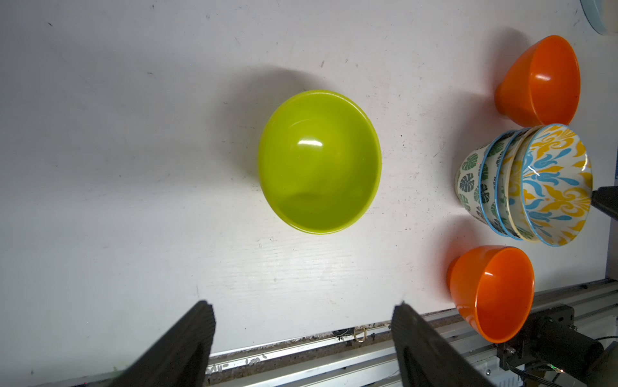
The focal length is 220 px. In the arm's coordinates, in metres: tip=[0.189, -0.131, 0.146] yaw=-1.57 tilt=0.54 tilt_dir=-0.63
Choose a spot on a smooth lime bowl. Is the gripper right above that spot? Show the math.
Smooth lime bowl: at (318, 153)
Going straight down, the gripper lands at: (261, 236)
Offset right in the image ~ 0.057 m
Offset up in the image ~ 0.079 m
Image right, in the arm's axes = (cos(yaw), sin(yaw)) = (cos(-1.57), sin(-1.57)) = (0.001, -1.000)
Image up, in the arm's axes = (-sin(yaw), cos(yaw)) = (1.000, 0.001)
Move = offset right * image right + offset up * image up = 0.057 * (0.001, -1.000) + 0.079 * (1.000, 0.001) = (0.079, -0.057) m
Goal = tip + move = (0.189, -0.131) + (0.079, -0.057) = (0.268, -0.188) m
Length of the move = sqrt(0.079**2 + (-0.057)**2) = 0.097 m
Lined up (within 0.02 m)? 0.097 >= 0.02, so no
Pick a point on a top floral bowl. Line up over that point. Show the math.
Top floral bowl: at (557, 168)
Going straight down, the gripper lands at: (261, 236)
Offset right in the image ~ 0.340 m
Offset up in the image ~ 0.067 m
Image right, in the arm's axes = (cos(yaw), sin(yaw)) = (cos(-1.57), sin(-1.57)) = (0.001, -1.000)
Image up, in the arm's axes = (-sin(yaw), cos(yaw)) = (1.000, 0.001)
Move = offset right * image right + offset up * image up = 0.340 * (0.001, -1.000) + 0.067 * (1.000, 0.001) = (0.067, -0.340) m
Goal = tip + move = (0.189, -0.131) + (0.067, -0.340) = (0.256, -0.471) m
Length of the move = sqrt(0.067**2 + (-0.340)**2) = 0.347 m
Lined up to begin with (within 0.02 m)? 0.347 >= 0.02, so no
